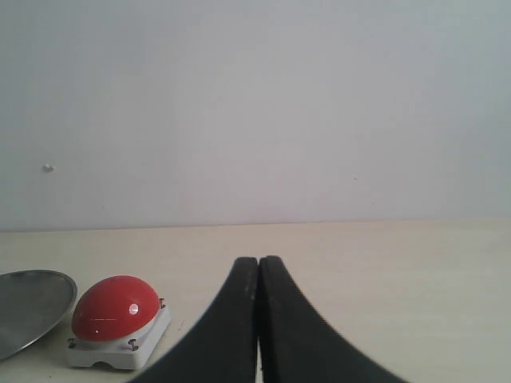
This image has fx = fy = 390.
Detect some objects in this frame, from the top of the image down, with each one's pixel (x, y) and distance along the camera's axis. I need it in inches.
- gray metal bowl: [33, 302], 20.5 in
- red dome push button: [119, 321], 15.5 in

